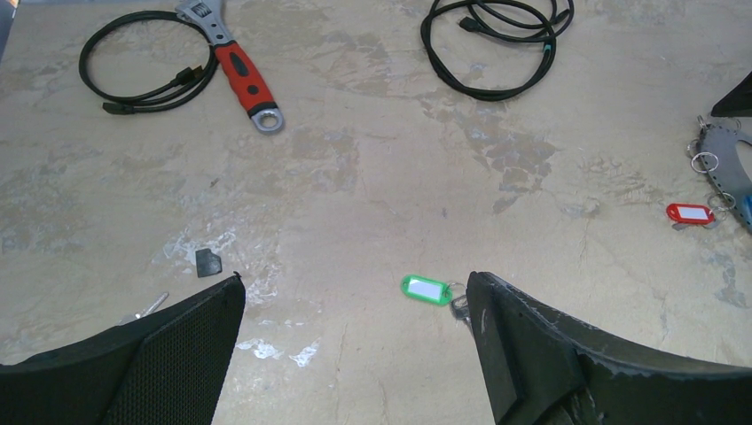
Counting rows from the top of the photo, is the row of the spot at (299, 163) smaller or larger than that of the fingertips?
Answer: smaller
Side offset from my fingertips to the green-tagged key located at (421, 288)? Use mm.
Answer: right 46 mm
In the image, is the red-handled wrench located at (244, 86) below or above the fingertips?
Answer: above
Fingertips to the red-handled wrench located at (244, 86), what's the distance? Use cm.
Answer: 35.3 cm
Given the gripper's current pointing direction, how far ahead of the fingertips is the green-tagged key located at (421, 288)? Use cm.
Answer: 10.8 cm
